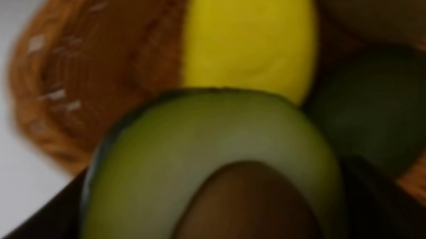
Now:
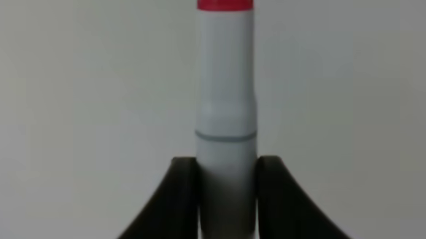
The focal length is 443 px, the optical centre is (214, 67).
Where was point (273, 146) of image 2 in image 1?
out of view
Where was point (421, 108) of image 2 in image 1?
out of view
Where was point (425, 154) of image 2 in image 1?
out of view
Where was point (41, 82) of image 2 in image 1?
out of view
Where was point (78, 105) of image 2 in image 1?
out of view
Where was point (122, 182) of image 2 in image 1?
out of view
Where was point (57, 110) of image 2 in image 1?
out of view
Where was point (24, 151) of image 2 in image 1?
out of view
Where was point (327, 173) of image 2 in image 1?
out of view
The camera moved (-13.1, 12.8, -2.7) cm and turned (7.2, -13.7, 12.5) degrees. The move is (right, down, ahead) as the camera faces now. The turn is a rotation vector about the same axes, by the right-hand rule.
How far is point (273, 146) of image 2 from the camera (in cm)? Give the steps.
Match in image 1: out of view, so can't triangulate
Depth ~ 28.6 cm
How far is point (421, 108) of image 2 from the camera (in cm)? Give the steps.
Match in image 1: out of view, so can't triangulate
Depth ~ 27.4 cm
